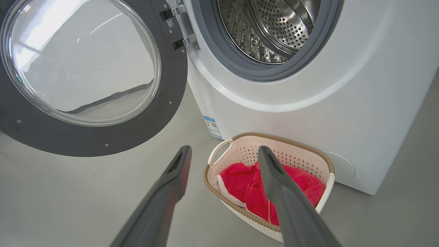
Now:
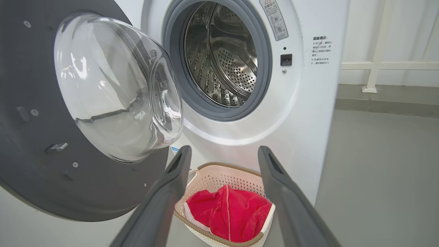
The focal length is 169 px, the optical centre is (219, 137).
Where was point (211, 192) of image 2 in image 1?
[247, 165]
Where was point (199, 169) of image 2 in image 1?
[233, 140]
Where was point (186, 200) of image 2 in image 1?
[220, 172]
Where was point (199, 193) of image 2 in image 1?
[233, 166]
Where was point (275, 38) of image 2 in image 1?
out of view
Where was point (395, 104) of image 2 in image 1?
out of view
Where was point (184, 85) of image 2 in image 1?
[216, 39]
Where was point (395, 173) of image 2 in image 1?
out of view
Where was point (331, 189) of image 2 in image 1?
[399, 170]
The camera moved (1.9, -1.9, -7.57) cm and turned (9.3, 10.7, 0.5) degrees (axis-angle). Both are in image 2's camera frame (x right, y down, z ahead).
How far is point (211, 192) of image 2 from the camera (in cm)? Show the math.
Same point in image 1: (247, 165)
Lens distortion: small
Without the rotation = (247, 165) rotated by (-9.3, -10.7, -0.5) degrees = (216, 194)
Parallax in x = 216 - 211 = 5 px, too small to triangulate
Depth by eye ≈ 64.5 cm
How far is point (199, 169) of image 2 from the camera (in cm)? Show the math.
Same point in image 1: (233, 140)
Lens distortion: small
Without the rotation = (233, 140) rotated by (-9.3, -10.7, -0.5) degrees = (201, 168)
Parallax in x = 201 - 199 = 2 px, too small to triangulate
Depth by eye ≈ 61.5 cm
